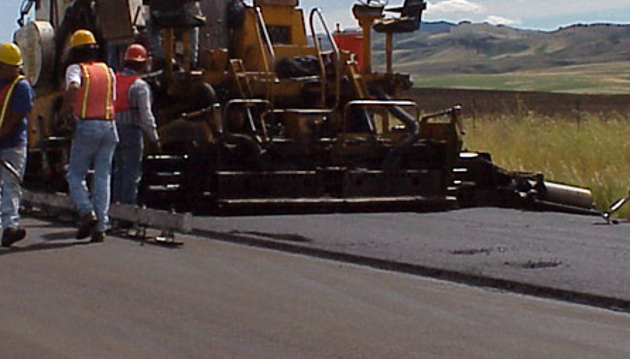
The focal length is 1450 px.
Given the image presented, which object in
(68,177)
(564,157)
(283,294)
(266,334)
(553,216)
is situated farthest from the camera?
(564,157)

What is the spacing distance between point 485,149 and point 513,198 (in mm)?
8861

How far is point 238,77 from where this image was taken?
16.3 m

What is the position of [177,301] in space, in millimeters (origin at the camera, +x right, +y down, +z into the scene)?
(-884, 784, 9293)

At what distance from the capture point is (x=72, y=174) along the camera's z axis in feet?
42.2

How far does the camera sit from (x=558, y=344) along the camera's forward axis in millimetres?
7971

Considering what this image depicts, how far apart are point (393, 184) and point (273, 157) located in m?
1.35

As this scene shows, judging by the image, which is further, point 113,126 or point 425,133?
point 425,133

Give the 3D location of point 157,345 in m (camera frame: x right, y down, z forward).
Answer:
(-0.85, 0.90, 7.82)

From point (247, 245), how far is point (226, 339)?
15.8ft

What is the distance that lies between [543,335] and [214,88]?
875 centimetres

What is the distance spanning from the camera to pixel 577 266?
11.0 meters

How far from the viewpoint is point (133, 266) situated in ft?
36.1

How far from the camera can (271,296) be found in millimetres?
9563

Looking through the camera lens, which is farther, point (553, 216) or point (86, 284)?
point (553, 216)

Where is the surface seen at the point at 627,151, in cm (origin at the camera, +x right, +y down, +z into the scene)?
(490, -43, 2271)

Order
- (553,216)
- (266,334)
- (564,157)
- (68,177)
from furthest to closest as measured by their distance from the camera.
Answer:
1. (564,157)
2. (553,216)
3. (68,177)
4. (266,334)

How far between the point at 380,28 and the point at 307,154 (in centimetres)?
247

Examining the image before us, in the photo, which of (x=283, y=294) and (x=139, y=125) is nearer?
(x=283, y=294)

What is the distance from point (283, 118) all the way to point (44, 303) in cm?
757

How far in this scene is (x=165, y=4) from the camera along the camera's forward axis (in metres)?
15.4

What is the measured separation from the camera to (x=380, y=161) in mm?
16193

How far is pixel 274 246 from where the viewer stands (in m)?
12.6
